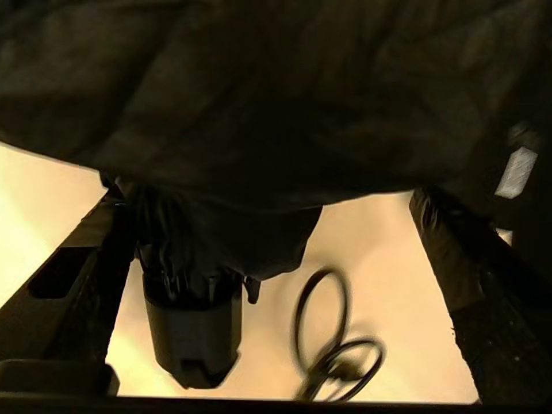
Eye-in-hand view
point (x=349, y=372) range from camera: 27.8cm.
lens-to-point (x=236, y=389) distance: 22.0cm.
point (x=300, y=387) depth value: 25.4cm.
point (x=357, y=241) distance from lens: 22.7cm.
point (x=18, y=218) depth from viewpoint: 22.9cm.
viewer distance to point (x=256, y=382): 22.7cm.
